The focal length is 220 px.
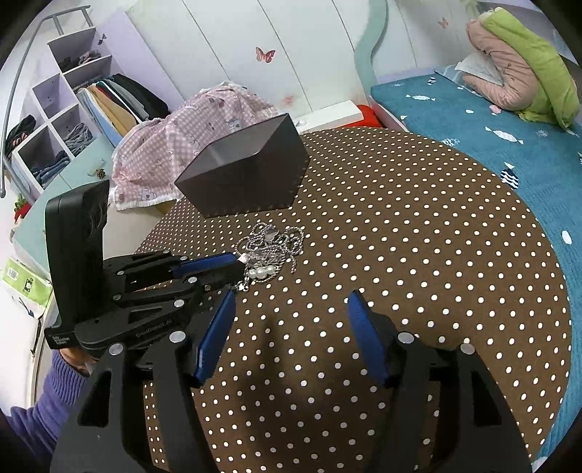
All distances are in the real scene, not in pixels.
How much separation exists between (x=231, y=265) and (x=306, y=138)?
0.794 ft

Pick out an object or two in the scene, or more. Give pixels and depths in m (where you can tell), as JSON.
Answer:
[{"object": "teal bed", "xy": [491, 119]}, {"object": "pink checked cloth", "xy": [182, 135], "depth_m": 0.712}]

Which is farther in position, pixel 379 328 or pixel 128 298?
pixel 128 298

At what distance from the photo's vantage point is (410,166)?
193mm

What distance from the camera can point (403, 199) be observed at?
17.2cm

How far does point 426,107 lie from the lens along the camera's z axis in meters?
0.764

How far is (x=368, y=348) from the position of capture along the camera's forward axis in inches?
3.13

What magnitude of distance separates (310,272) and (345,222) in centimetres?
5.2

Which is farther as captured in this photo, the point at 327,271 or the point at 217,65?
the point at 217,65

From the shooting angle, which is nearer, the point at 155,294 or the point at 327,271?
the point at 155,294

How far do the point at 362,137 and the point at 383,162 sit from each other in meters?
0.071

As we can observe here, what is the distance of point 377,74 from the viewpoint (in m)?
1.060

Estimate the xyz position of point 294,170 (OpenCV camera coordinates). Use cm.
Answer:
(0.4, -7.2, 23.6)

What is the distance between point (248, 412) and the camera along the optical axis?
11.4 centimetres

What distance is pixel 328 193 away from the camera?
0.714ft

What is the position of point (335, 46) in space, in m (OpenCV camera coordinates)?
(0.272, -1.145, 0.967)

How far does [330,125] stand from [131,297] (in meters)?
1.228

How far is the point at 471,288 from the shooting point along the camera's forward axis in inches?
4.07
